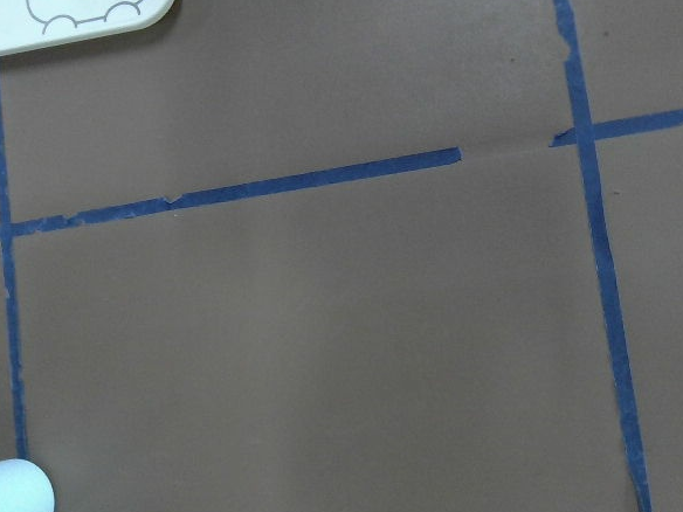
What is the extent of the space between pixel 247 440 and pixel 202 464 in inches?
1.37

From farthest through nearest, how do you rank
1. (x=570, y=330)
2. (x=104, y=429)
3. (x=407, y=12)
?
1. (x=104, y=429)
2. (x=407, y=12)
3. (x=570, y=330)

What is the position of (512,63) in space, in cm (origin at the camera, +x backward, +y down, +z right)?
(-32.6, -11.7, 10.5)

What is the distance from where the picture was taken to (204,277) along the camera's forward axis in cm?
36.1

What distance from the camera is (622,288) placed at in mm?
308

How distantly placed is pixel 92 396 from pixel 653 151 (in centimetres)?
38.8

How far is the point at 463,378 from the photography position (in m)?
0.324

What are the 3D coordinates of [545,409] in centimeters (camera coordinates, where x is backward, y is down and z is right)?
(-31.4, 9.0, 11.9)

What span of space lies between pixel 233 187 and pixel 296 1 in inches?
5.12

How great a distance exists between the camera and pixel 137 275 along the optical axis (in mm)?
371

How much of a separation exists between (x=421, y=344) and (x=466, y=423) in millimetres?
53

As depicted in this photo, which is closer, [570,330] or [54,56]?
[570,330]

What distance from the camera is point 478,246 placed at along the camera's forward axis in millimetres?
326

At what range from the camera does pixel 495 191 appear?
32.5 cm

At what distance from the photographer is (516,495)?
31.5 cm

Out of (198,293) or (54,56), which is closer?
(198,293)

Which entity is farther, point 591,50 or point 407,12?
point 407,12

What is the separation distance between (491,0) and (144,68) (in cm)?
23.6

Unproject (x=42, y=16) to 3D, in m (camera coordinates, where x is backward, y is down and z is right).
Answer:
(-0.393, -0.174, -0.217)

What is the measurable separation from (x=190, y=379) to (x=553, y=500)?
23.5 cm

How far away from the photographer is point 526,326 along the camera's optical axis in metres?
0.318

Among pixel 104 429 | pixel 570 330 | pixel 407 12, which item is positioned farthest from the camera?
pixel 104 429

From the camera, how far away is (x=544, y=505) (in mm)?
312
